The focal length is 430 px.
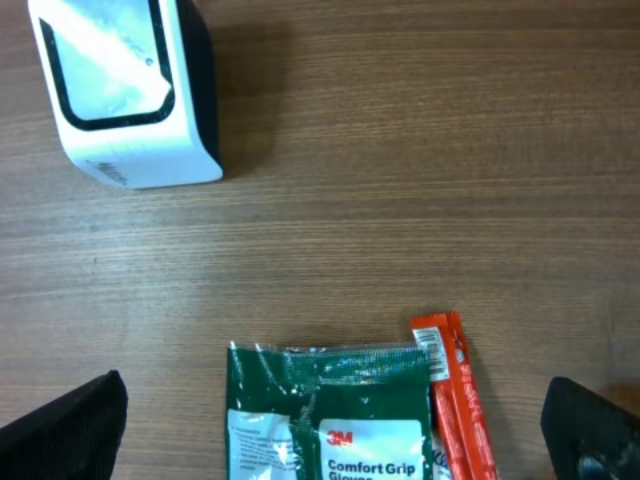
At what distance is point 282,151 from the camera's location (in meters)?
0.306

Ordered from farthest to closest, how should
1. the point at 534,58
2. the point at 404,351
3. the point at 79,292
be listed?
1. the point at 79,292
2. the point at 534,58
3. the point at 404,351

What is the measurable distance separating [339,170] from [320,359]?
0.127 meters

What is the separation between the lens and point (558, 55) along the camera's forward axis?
279mm

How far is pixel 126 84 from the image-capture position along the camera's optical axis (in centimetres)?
25.1

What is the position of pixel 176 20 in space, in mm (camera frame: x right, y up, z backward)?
(-79, 121, -240)

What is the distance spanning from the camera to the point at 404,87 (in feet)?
0.968

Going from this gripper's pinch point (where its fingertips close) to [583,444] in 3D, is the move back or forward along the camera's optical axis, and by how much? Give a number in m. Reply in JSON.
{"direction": "back", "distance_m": 0.017}

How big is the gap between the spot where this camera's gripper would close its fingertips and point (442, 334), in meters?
0.187

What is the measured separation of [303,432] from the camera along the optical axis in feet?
0.862

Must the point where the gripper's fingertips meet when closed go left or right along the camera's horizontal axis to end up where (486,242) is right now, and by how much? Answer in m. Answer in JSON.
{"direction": "right", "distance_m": 0.105}

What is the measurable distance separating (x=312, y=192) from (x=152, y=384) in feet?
0.579

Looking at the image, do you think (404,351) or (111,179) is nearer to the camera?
(404,351)

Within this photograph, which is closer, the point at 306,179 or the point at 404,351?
the point at 404,351

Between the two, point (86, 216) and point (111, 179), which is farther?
point (86, 216)

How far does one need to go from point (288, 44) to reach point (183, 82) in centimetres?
9.9

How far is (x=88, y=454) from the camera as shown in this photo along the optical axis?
0.083 metres

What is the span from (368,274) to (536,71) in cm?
17.5

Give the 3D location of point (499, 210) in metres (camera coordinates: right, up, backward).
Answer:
(0.117, 0.020, -0.278)

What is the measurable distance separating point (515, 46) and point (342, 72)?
4.65 inches

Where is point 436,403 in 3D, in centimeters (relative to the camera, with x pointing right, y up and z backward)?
(6.9, -9.6, -25.2)

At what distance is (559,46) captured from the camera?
0.280 m

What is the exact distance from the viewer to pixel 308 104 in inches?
12.04

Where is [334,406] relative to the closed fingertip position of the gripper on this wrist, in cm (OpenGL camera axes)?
(0.6, -6.5, -16.5)

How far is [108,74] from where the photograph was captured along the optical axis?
25.1 centimetres

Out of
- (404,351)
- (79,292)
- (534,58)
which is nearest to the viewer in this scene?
(404,351)

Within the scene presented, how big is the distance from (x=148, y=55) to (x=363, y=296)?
0.637 feet
